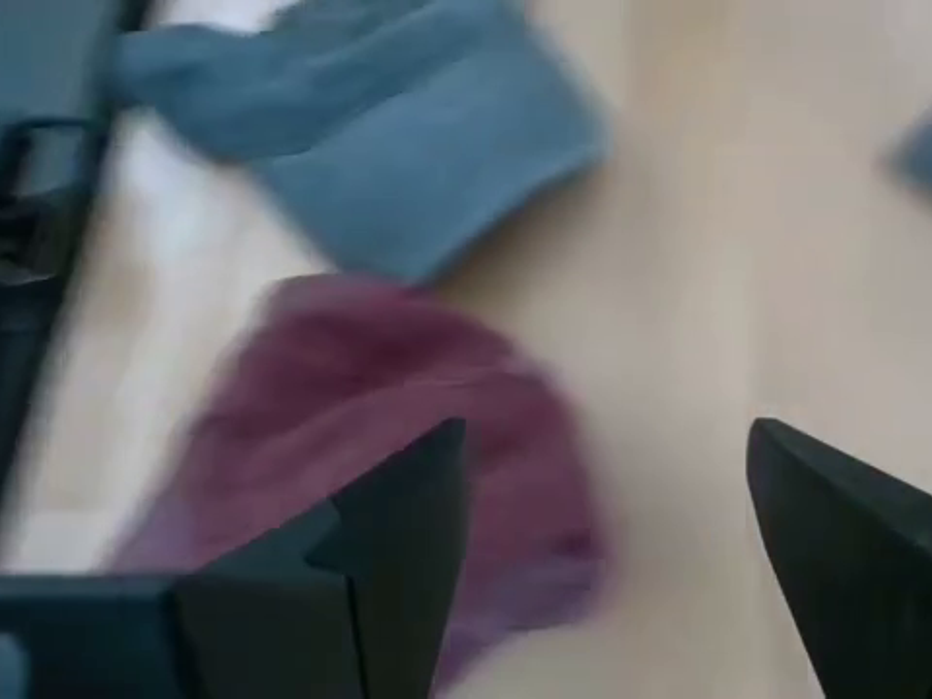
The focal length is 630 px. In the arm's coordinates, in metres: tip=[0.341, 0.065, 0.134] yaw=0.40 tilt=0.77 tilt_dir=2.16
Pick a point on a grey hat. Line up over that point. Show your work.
Grey hat: pixel (397, 109)
Going straight down, the gripper lands at: (654, 538)
Offset right in the image ≈ -0.093 m
Offset up in the image ≈ 0.163 m
Image right, in the arm's axes = (cos(yaw), sin(yaw)) = (cos(0.40), sin(0.40)) = (0.921, 0.389)
Image up, in the arm's axes = (-sin(yaw), cos(yaw)) = (-0.389, 0.921)
Move = offset right × image right + offset up × image up = -0.093 × (0.921, 0.389) + 0.163 × (-0.389, 0.921) = (-0.149, 0.114) m
Target = tip + move = (0.341, 0.065) + (-0.149, 0.114) = (0.192, 0.179) m
Distance to move = √((-0.149)² + 0.114²) = 0.188 m
Lined up already (within 0.02 m)? 0.188 ≥ 0.02, so no
